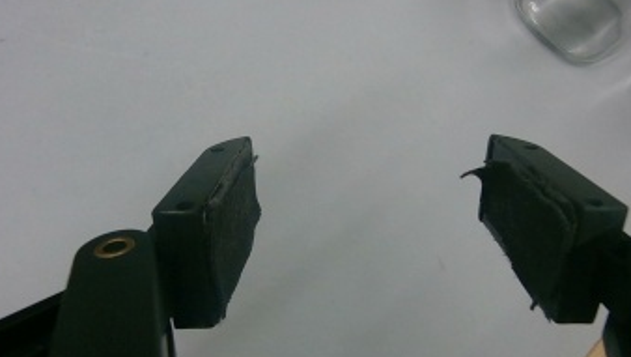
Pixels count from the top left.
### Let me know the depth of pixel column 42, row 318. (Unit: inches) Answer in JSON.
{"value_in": 2.6}

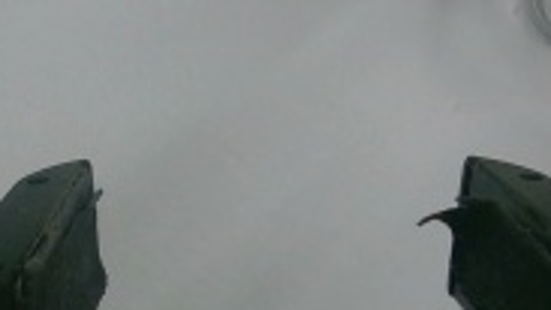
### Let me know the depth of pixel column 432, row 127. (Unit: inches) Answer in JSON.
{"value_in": 9.4}

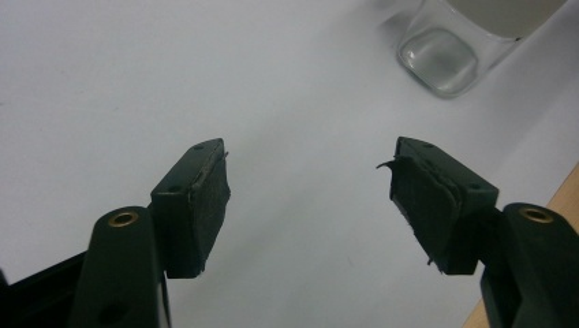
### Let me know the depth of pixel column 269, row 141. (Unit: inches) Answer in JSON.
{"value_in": 8.9}

